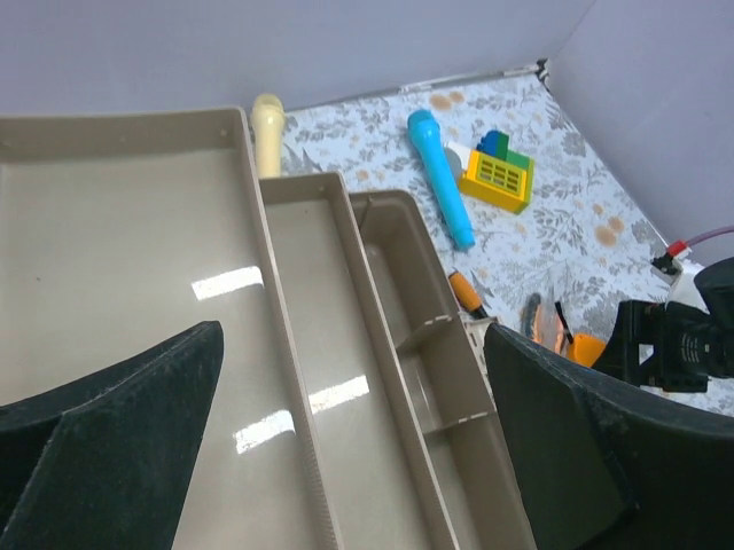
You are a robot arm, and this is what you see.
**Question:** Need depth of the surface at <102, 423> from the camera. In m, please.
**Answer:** 0.080

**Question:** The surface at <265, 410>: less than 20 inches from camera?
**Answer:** Yes.

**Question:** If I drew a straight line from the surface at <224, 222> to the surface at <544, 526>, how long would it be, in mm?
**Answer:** 275

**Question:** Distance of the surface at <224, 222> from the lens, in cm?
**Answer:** 32.0

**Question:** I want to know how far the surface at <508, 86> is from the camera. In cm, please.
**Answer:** 84.7

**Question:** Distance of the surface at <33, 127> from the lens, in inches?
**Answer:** 11.3

